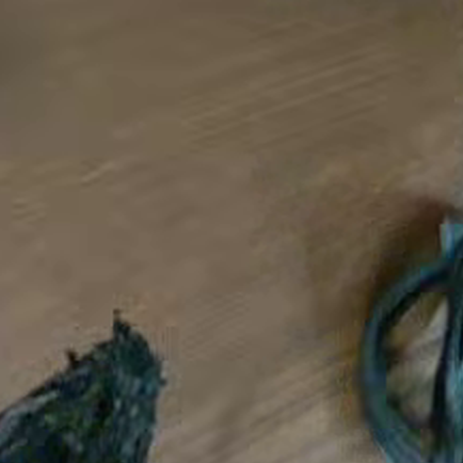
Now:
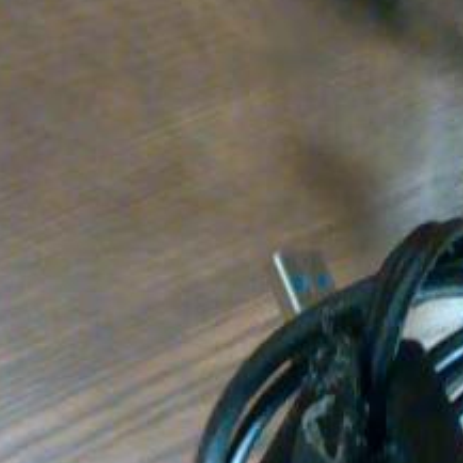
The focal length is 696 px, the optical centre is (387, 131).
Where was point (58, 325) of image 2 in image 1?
[189, 343]
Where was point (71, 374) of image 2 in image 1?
[198, 383]
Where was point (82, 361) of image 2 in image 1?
[206, 373]
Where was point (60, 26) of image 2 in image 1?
[193, 116]
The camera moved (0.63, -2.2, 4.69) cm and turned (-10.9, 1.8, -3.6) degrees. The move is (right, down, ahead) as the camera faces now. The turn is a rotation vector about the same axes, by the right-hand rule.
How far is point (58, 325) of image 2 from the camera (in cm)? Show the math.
Match in image 1: (189, 343)
Lens distortion: small
With the camera's turn undone = (189, 343) rotated by (10.9, -1.8, 3.6) degrees = (164, 193)
Shift in y = 193 − 325 = -132 px
Pixels from centre = 193 − 131 = 62 px
Depth = (focal length × move down − pixels from centre × move ahead) / shift = (696 × (-2.2) − 62 × 4.69) / (-132) = (-1531.2 − 290.78) / (-132) = -1821.98 / (-132) = 13.8 cm
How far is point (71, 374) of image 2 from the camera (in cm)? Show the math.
Match in image 1: (198, 383)
Lens distortion: small
With the camera's turn undone = (198, 383) rotated by (10.9, -1.8, 3.6) degrees = (173, 231)
Shift in y = 231 − 374 = -143 px
Pixels from centre = 231 − 131 = 100 px
Depth = (focal length × move down − pixels from centre × move ahead) / shift = (696 × (-2.2) − 100 × 4.69) / (-143) = (-1531.2 − 469) / (-143) = -2000.2 / (-143) = 14.0 cm
